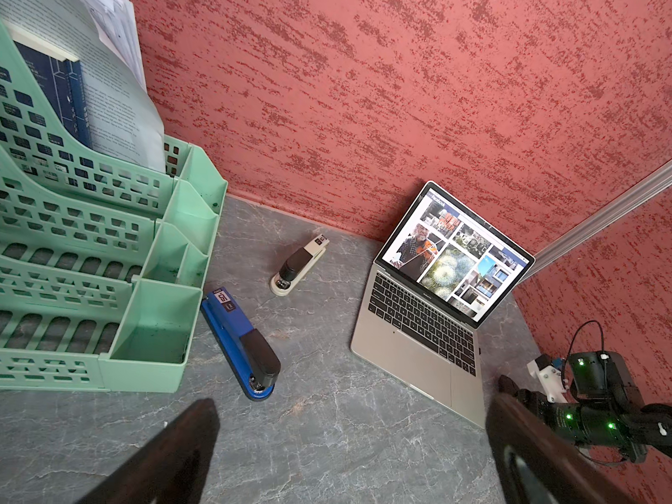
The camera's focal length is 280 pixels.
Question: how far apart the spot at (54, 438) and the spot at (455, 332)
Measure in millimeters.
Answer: Around 642 millimeters, point to point.

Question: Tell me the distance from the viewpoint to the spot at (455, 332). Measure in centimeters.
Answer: It's about 63 centimeters away.

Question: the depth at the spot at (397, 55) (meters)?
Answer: Maybe 0.42 meters.

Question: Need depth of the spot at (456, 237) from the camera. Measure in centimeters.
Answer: 60 centimeters.

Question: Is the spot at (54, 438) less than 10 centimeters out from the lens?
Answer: nope

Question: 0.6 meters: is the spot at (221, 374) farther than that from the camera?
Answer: nope

